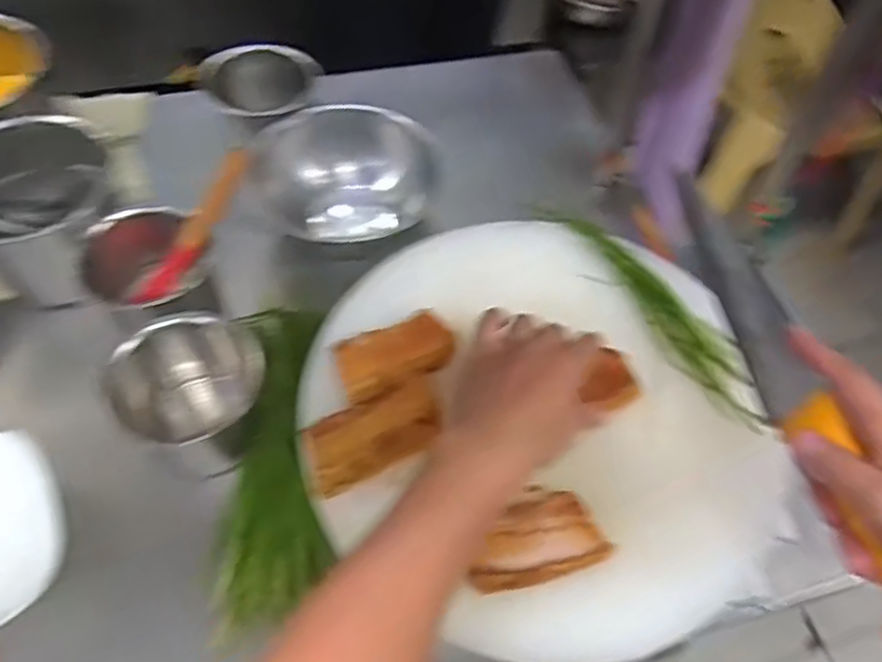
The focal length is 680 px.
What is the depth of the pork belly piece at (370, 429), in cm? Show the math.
Edge pixels: (307, 468), (437, 402)
Physical size ~ 10.1 cm
Size in pixels = sqrt((437 - 307)**2 + (468 - 402)**2) = 146 px
Distance from the camera = focal length * physical size / size in pixels = 680 * 10.1 / 146 = 47.0 cm
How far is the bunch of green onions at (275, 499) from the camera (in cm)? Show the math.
Edge pixels: (286, 307), (267, 625)
Physical size ~ 26.7 cm
Size in pixels = sqrt((286 - 267)**2 + (625 - 307)**2) = 319 px
Distance from the camera = focal length * physical size / size in pixels = 680 * 26.7 / 319 = 56.9 cm
